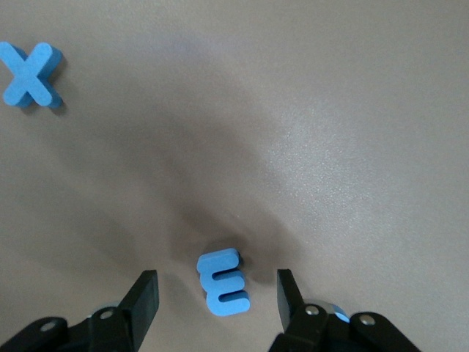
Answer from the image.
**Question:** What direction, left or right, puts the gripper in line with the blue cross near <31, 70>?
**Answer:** left

